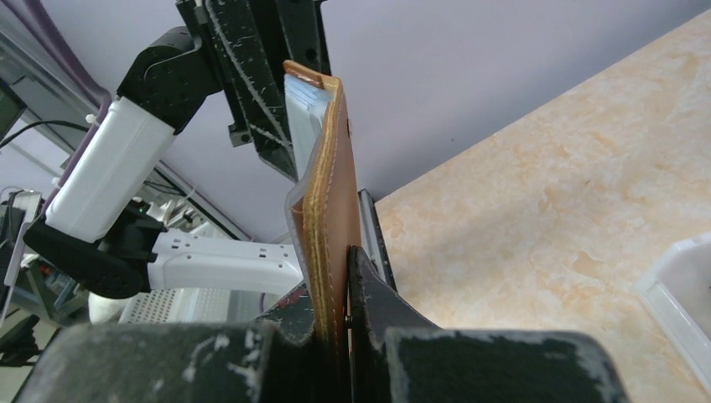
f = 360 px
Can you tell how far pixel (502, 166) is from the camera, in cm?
61.8 cm.
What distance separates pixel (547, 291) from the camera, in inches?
17.3 in.
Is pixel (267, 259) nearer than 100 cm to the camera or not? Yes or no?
Yes.
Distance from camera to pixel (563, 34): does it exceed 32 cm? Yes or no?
Yes.
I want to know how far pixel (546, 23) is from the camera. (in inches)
24.6 in.
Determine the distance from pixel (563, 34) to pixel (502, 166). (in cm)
26.7 cm.
